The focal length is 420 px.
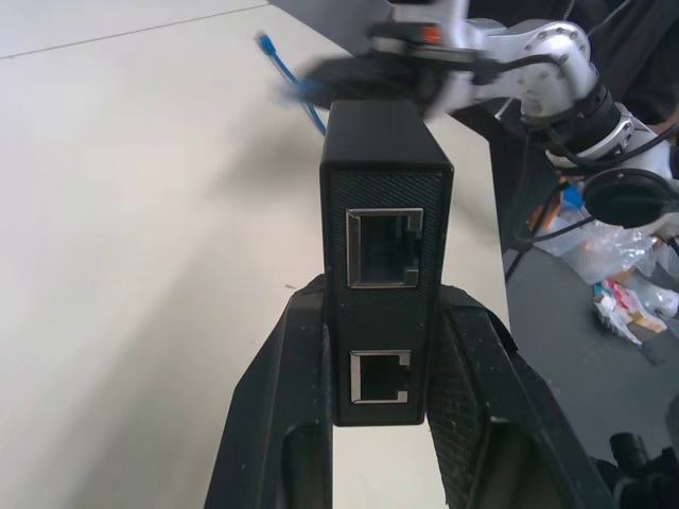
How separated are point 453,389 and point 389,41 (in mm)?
252

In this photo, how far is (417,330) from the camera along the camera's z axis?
7.6cm

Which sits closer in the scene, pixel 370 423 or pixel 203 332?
pixel 370 423

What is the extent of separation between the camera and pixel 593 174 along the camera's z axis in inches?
13.63

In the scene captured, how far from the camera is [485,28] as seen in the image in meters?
0.293

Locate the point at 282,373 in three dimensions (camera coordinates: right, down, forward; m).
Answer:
(-0.009, 0.018, 0.063)

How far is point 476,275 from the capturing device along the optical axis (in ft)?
1.146

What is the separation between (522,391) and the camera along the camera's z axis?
6.1cm

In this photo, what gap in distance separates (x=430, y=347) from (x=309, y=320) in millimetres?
23

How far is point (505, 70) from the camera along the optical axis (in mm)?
293

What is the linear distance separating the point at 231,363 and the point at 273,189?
13.8 centimetres

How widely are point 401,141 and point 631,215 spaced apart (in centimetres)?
34.2

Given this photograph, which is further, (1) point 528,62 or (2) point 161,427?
(1) point 528,62

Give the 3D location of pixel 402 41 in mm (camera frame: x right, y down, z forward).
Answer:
(40, -135, 261)

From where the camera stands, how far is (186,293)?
20.3 centimetres

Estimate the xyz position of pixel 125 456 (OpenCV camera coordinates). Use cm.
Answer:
(-7.5, 7.1, 14.6)

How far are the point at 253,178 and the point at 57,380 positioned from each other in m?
0.173

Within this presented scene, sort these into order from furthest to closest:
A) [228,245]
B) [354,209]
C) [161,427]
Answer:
[228,245], [161,427], [354,209]

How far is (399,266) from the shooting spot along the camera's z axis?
0.072 meters

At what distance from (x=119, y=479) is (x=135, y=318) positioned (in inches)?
2.58

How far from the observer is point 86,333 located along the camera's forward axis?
167 millimetres

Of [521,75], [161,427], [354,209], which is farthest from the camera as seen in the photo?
[521,75]

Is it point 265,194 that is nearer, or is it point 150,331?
point 150,331
